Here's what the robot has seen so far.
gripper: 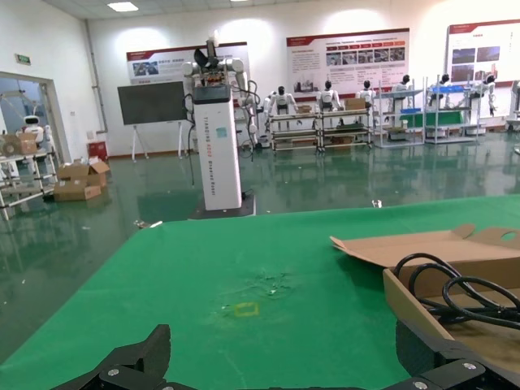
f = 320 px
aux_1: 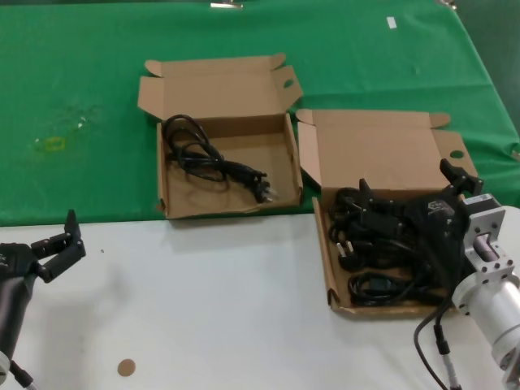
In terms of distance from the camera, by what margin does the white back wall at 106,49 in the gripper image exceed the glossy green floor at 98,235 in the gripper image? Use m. ~3.48 meters
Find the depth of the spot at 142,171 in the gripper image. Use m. ~5.46 meters
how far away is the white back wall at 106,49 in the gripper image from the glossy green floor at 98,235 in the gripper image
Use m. ~5.13 meters
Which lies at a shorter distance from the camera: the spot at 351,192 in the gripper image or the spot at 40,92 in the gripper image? The spot at 351,192 in the gripper image
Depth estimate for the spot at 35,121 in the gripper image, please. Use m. ~5.18 meters
